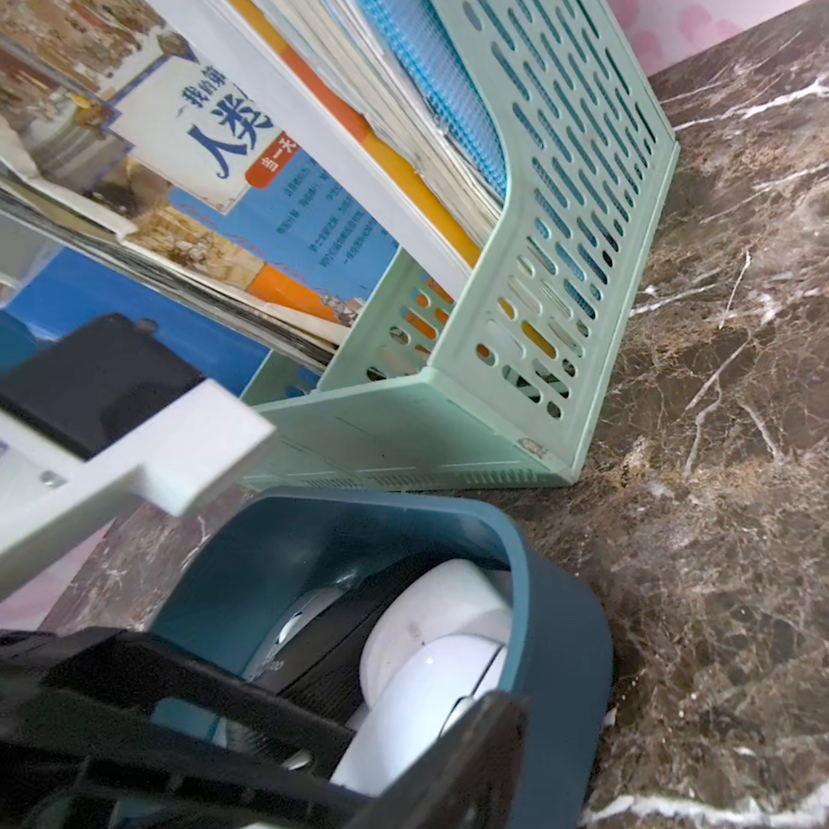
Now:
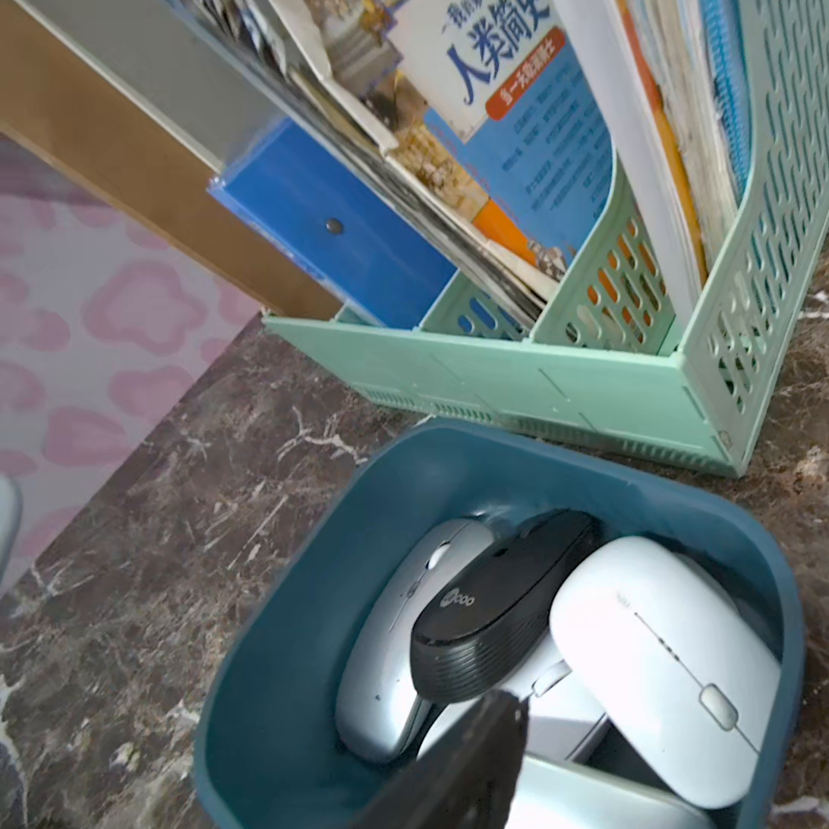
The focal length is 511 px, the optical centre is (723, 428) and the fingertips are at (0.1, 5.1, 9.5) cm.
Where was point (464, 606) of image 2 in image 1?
[274, 672]
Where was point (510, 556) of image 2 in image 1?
[331, 612]
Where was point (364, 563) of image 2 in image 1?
[230, 651]
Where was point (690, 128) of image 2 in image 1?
[414, 149]
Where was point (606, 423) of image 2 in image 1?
[435, 459]
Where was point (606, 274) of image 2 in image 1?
[414, 313]
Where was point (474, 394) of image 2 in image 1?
[322, 461]
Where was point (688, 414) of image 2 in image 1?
[479, 429]
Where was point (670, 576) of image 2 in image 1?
[464, 594]
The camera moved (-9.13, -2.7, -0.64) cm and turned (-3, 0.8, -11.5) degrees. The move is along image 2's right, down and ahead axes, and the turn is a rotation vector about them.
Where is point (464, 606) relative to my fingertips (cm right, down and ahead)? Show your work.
Same point in image 1: (274, 672)
Lens distortion: small
Corrected for the turn = (274, 672) rotated by (3, -0.8, 11.5) degrees = (233, 549)
Parallax in x = 233 - 464 = -231 px
Pixels from centre = 233 - 723 = -490 px
Depth = (focal length · move right - pixels from centre · move ahead) / parallax = (511 · (-9.13) - (-490) · (-0.64)) / (-231) = (-4665.43 - 313.6) / (-231) = -4979.03 / (-231) = 21.6 cm
Right of the camera ≈ -10.9 cm
Down from the camera ≈ 7.0 cm
From the fingertips = (right, down, depth) - fingertips = (-10.9, 7.0, 21.6) - (0.1, 5.1, 9.5) = (-11.0, 1.9, 12.1) cm
Between the fingers? no
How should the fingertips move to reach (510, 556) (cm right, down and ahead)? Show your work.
Same point in image 1: (331, 612)
Lens distortion: small
Corrected for the turn = (331, 612) rotated by (3, -0.8, 11.5) degrees = (299, 503)
Parallax in x = 299 - 510 = -211 px
Pixels from centre = 299 - 723 = -424 px
Depth = (focal length · move right - pixels from centre · move ahead) / parallax = (511 · (-9.13) - (-424) · (-0.64)) / (-211) = (-4665.43 - 271.36) / (-211) = -4936.79 / (-211) = 23.4 cm
Right of the camera ≈ -9.7 cm
Down from the camera ≈ 5.5 cm
From the fingertips = (right, down, depth) - fingertips = (-9.7, 5.5, 23.4) - (0.1, 5.1, 9.5) = (-9.8, 0.4, 13.9) cm
Between the fingers? no
